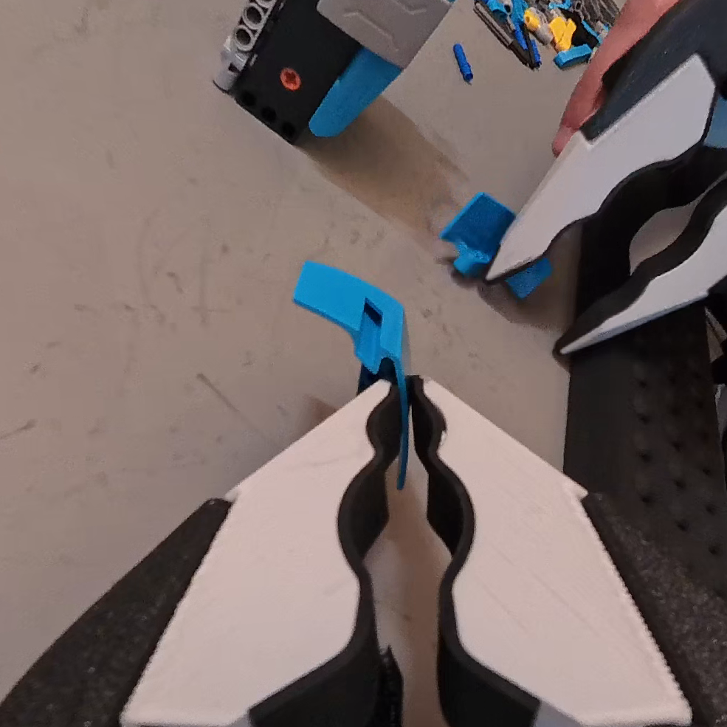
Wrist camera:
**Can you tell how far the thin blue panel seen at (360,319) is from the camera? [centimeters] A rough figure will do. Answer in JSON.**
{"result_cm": 13}

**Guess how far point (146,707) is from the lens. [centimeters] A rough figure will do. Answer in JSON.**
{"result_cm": 6}

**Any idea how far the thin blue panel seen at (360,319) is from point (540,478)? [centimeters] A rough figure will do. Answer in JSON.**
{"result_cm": 5}

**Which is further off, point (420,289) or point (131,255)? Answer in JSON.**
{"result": "point (420,289)"}

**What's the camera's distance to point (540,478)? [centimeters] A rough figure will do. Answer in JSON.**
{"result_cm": 10}

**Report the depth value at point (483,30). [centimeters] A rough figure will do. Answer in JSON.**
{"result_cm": 40}

